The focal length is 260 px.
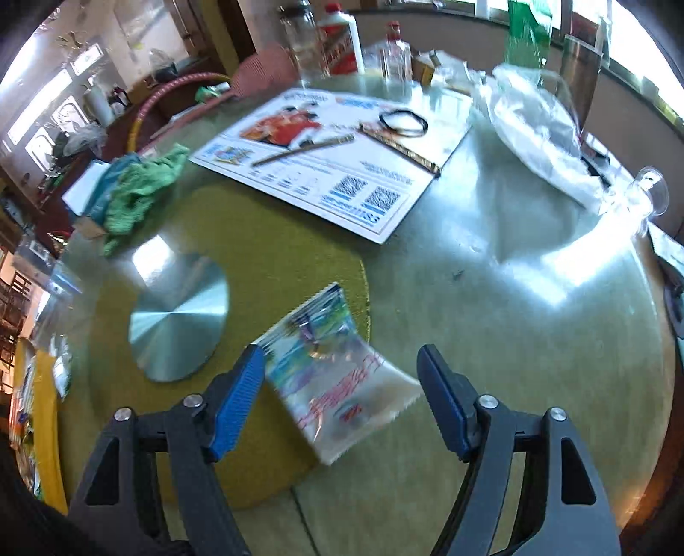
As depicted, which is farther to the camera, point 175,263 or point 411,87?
point 411,87

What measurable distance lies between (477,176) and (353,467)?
0.260 meters

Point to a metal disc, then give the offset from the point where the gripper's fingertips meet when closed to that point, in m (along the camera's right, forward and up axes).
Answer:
(179, 316), offset (-0.134, 0.061, 0.008)

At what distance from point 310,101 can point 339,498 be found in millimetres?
460

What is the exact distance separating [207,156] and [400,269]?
296 millimetres

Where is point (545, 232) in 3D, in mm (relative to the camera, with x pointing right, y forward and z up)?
(180, 175, 43)

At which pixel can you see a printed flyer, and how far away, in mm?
(324, 170), 236 mm

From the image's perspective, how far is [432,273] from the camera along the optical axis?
0.179 metres

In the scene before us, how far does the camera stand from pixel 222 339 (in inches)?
6.98

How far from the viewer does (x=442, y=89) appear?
0.306m

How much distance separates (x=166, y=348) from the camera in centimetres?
17.9

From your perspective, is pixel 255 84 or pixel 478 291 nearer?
pixel 478 291

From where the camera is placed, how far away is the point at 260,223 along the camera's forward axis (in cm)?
22.1

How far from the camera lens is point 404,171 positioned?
219 millimetres

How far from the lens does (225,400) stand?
0.239 ft

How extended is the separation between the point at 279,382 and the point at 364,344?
5.4cm

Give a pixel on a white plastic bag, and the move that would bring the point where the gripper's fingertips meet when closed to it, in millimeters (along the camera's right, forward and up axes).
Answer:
(538, 132), offset (187, 35, 178)

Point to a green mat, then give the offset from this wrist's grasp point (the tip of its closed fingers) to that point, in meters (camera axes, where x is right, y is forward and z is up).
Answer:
[278,265], offset (-0.048, 0.068, 0.049)

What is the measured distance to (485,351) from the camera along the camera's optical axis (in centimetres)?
15.2

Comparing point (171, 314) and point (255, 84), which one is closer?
point (171, 314)

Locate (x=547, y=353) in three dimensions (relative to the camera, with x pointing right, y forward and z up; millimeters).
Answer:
(149, 140, -51)
